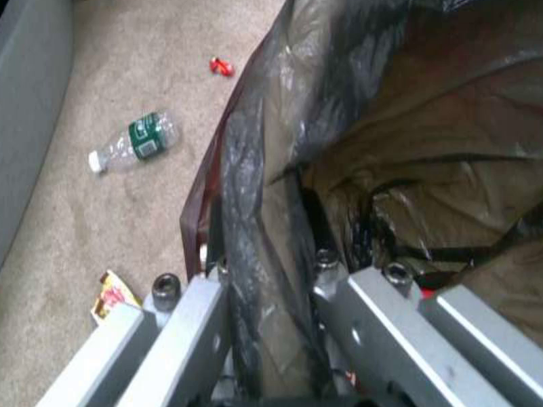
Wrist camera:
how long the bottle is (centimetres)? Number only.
19
